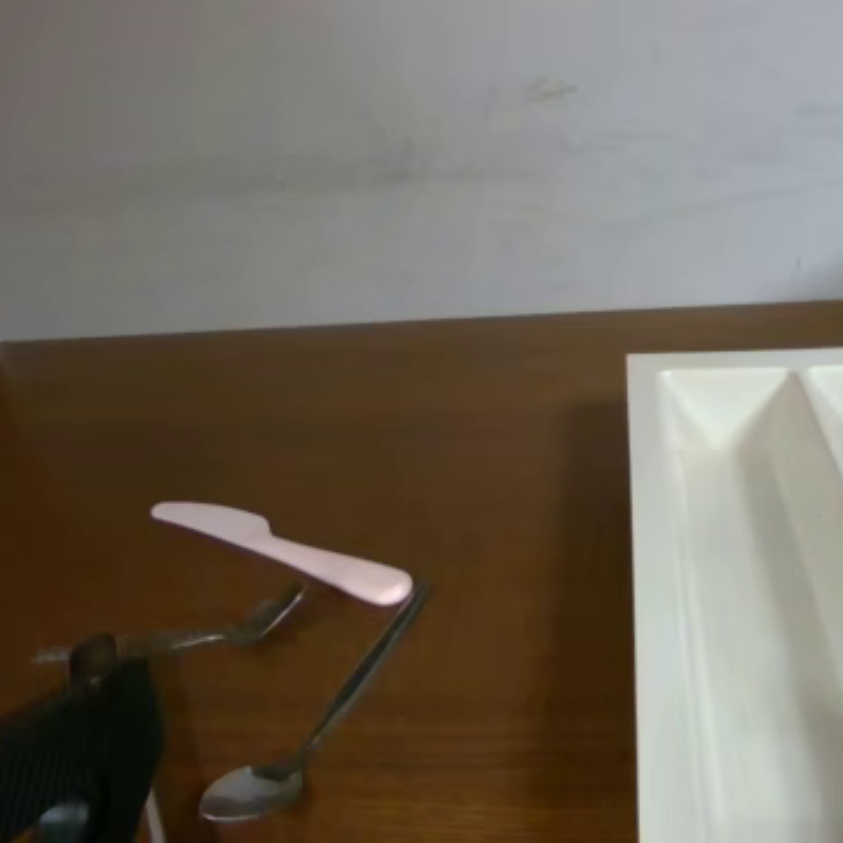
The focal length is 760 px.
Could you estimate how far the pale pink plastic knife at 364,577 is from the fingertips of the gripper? 28.2 centimeters
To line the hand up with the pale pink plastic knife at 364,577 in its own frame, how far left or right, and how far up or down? left by 7.7 centimeters and down by 15.4 centimeters
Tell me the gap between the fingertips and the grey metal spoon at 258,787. 21.9 centimeters
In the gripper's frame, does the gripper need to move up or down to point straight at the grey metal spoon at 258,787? down
